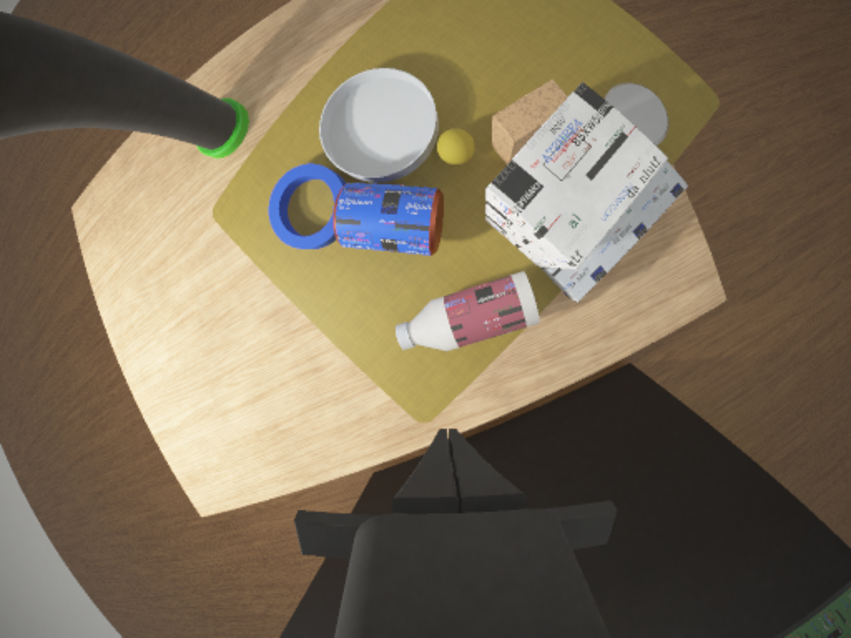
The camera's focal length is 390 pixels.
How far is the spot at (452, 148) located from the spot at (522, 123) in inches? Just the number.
3.7

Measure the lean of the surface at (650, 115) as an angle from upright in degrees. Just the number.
90

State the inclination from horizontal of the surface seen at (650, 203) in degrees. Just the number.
0

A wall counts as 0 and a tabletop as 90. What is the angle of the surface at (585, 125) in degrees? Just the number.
90

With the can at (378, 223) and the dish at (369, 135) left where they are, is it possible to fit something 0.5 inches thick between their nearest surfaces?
no

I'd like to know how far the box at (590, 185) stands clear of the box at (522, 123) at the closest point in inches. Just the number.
0.4

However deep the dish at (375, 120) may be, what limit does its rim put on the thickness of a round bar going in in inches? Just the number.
5.5

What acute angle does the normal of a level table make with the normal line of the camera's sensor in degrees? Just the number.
12

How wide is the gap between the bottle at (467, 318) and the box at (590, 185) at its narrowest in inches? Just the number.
0.7

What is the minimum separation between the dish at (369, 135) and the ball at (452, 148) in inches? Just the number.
0.3

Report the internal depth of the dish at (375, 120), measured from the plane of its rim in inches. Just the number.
1.0

